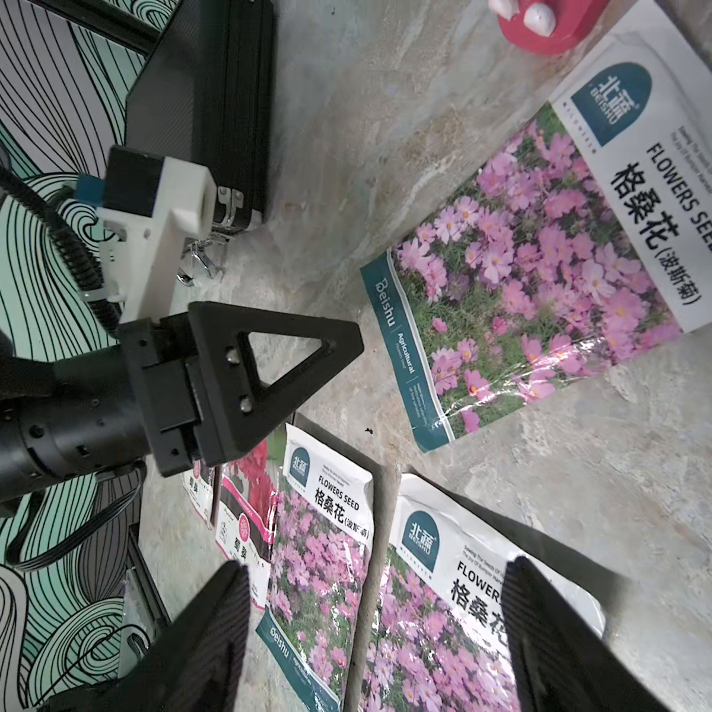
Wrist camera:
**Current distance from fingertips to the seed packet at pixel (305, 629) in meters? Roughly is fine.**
0.23

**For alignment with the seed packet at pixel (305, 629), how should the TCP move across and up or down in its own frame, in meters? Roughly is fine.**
left by 0.04 and down by 0.20

